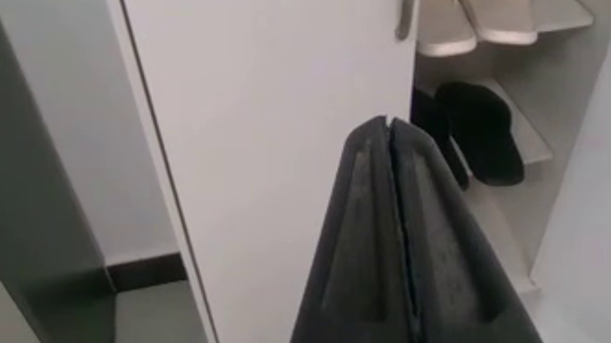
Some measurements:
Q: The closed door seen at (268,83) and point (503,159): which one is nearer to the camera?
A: closed door seen at (268,83)
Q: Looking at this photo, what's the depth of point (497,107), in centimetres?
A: 80.1
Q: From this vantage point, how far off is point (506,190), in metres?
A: 0.932
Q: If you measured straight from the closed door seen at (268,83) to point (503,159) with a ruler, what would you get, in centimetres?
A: 36.4
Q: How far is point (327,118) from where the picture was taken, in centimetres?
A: 57.8
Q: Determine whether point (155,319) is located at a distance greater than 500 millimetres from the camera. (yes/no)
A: yes
